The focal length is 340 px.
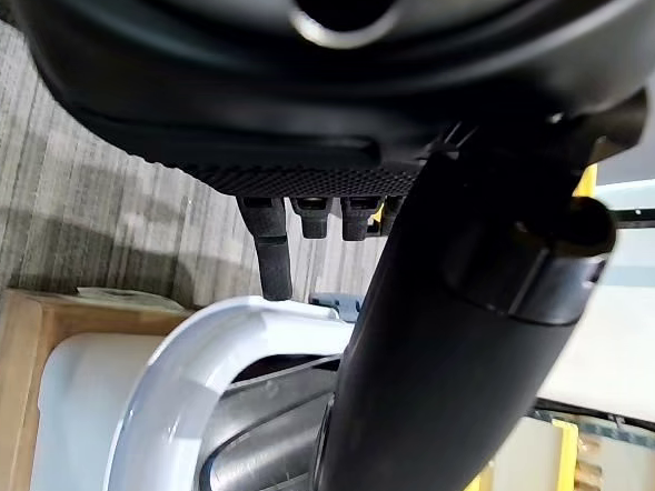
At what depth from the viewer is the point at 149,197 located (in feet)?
1.810

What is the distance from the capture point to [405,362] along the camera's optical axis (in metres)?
0.080

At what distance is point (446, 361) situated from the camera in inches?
2.94

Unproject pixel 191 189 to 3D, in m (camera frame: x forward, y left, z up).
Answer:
(0.605, 0.237, 0.097)

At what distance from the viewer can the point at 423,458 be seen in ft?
0.283

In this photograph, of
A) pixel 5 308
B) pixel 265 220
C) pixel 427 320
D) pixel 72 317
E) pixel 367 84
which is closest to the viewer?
pixel 367 84

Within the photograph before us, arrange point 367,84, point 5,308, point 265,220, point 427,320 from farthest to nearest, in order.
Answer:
point 5,308
point 265,220
point 427,320
point 367,84

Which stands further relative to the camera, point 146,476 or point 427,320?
point 146,476

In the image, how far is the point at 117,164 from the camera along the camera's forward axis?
20.31 inches

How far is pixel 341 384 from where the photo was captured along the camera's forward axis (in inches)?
3.89

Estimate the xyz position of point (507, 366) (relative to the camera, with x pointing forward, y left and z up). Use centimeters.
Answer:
(7.1, -3.9, -2.6)

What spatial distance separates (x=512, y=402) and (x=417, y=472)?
0.111 feet

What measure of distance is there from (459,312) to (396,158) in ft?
0.114

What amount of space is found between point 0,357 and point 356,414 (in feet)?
1.704

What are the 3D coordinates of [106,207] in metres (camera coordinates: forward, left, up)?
(0.507, 0.322, 0.055)

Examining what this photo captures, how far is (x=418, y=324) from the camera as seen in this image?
0.247 feet

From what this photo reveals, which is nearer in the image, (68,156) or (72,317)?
(72,317)

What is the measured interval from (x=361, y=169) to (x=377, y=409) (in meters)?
0.062

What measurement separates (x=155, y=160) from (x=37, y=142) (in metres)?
0.516

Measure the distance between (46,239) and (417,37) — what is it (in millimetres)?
561

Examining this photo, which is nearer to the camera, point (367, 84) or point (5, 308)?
point (367, 84)

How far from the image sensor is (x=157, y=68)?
5.3cm

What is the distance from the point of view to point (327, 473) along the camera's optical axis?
0.102m
